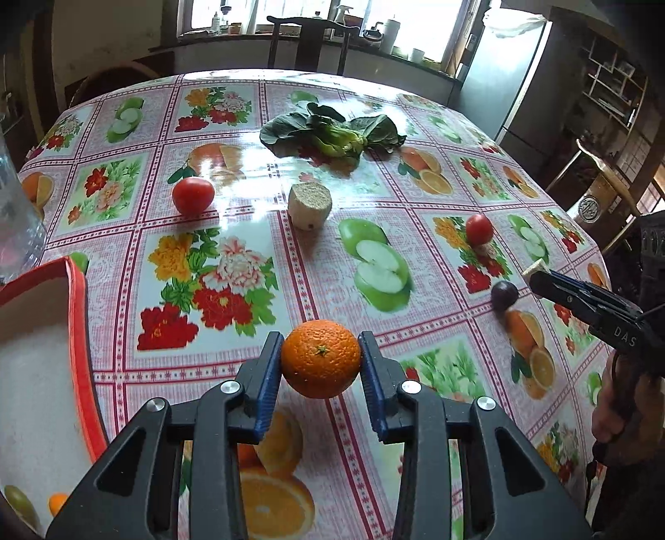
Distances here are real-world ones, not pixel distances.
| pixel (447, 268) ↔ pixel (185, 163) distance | 27.0 cm |
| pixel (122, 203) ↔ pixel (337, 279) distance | 20.8 cm |
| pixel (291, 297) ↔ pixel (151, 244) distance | 11.6 cm |
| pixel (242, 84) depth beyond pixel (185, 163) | 6.2 cm |
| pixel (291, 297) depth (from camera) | 16.2 cm |
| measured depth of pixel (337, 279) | 17.7 cm |
